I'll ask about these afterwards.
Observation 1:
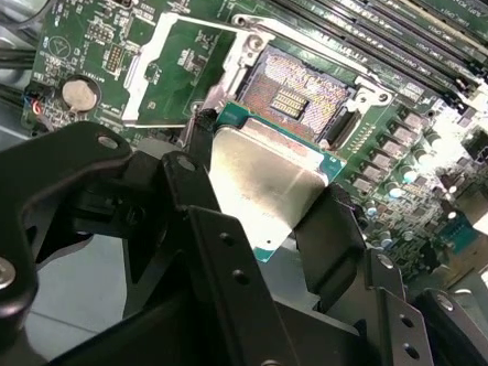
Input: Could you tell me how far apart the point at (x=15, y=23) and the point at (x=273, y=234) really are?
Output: ~201 mm
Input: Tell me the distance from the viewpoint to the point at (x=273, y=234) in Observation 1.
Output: ~162 mm
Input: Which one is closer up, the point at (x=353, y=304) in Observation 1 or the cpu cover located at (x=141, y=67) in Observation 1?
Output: the point at (x=353, y=304) in Observation 1
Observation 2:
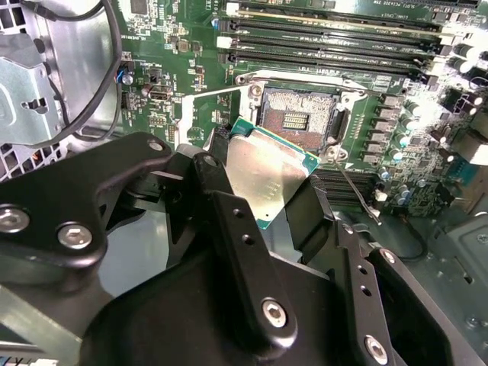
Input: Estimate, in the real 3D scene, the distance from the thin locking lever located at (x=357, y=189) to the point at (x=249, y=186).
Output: ~166 mm
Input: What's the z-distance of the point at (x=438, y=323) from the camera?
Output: ~88 mm
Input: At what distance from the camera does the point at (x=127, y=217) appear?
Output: ~109 mm
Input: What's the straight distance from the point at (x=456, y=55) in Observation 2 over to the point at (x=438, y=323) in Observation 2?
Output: ~210 mm
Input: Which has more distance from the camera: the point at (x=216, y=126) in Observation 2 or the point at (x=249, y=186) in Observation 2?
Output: the point at (x=216, y=126) in Observation 2
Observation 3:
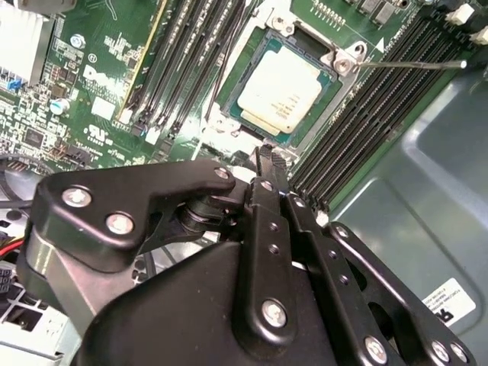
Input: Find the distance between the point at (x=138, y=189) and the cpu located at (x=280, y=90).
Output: ~129 mm
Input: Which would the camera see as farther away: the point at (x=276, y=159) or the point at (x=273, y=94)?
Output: the point at (x=273, y=94)
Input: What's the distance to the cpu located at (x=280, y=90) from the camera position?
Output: ~187 mm
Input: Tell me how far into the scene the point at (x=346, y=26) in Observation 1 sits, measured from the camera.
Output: ~234 mm
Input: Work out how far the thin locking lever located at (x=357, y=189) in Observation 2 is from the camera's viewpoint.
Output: ~283 mm
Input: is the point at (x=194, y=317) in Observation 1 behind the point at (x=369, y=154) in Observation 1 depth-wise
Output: no
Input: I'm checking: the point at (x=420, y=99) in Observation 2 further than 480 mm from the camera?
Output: no
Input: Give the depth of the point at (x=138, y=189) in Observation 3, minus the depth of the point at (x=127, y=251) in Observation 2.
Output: -151 mm
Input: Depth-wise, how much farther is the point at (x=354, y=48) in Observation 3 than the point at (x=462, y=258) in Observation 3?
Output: ~44 mm
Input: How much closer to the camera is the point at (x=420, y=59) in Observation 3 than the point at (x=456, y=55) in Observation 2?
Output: 34 mm
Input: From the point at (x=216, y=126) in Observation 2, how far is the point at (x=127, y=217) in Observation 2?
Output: ~157 mm
